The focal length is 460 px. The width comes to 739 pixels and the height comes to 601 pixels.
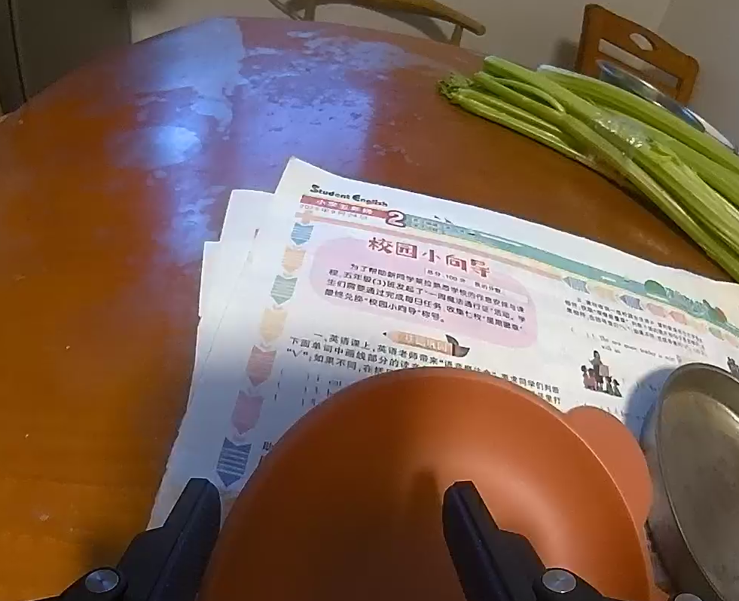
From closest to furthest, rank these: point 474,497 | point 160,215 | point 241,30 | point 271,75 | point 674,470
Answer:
point 474,497, point 674,470, point 160,215, point 271,75, point 241,30

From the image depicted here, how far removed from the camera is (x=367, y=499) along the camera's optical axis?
120mm

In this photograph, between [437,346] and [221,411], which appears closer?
[221,411]

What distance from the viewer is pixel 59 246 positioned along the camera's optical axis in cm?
19.0

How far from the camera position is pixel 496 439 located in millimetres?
139

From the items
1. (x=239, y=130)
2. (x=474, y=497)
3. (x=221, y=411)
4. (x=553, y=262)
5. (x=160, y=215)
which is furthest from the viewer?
(x=239, y=130)

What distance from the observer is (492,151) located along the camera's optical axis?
0.342 m

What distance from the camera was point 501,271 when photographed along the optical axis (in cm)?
23.5

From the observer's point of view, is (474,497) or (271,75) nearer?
(474,497)

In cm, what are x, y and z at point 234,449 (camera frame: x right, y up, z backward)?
(-4.4, -4.8, -14.2)

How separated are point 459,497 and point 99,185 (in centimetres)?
24.3

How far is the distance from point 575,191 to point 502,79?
128 mm

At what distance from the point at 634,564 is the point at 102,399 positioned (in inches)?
7.50

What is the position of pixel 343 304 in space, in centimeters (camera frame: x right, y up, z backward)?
(-1.1, -0.2, -19.7)

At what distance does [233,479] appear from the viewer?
0.134 metres

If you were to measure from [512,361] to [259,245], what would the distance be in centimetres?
12.6

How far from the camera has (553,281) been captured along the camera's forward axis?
0.790 feet

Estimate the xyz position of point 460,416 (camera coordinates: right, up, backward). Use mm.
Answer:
(29, -35, -139)

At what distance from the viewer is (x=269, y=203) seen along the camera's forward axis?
0.772 feet

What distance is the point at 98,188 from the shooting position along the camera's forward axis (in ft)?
0.734

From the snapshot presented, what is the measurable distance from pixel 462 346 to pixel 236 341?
9.3cm

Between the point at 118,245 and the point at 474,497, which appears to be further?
the point at 118,245

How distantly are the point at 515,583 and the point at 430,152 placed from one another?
29.1cm
